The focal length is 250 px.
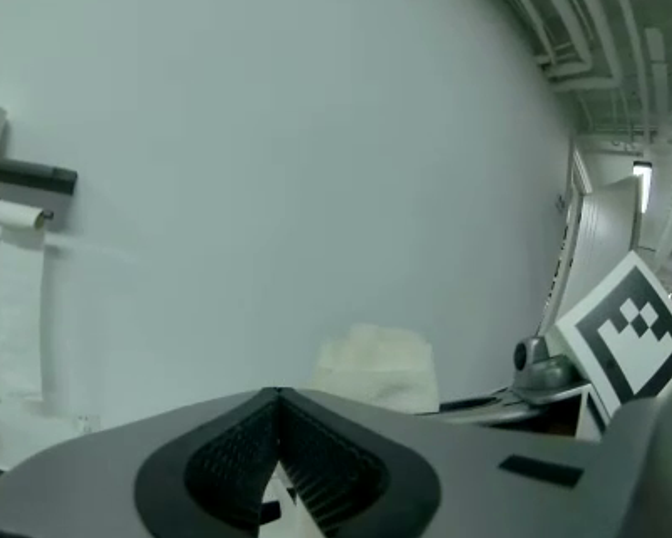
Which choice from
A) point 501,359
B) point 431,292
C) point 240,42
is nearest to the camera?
point 240,42

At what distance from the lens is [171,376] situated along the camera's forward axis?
504 mm

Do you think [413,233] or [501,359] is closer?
[413,233]

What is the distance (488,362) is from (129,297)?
5.642 feet

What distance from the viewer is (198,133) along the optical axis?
43.9cm

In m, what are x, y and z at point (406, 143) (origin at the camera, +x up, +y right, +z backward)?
(0.372, 0.222, -0.731)

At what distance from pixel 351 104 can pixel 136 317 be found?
748 millimetres

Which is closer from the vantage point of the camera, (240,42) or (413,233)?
(240,42)

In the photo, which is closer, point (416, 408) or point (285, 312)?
point (416, 408)

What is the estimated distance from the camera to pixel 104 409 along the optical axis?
419mm

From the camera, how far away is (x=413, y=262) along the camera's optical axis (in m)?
0.839

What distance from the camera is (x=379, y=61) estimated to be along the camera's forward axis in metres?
0.630

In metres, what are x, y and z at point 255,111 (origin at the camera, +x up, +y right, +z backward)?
(0.357, -0.164, -0.492)

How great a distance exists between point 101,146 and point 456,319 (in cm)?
129.7

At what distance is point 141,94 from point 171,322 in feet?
1.673

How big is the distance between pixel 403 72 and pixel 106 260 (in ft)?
3.124

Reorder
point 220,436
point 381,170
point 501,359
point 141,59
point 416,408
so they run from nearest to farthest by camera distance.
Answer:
point 220,436 < point 416,408 < point 141,59 < point 381,170 < point 501,359

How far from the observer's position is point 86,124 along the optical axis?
12.12 inches

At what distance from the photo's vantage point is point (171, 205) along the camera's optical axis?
0.441m

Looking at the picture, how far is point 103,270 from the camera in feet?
1.261

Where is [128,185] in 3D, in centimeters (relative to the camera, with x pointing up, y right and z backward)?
(17.6, -40.9, -38.5)

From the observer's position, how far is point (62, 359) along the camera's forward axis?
350 mm

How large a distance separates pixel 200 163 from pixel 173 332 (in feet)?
1.279
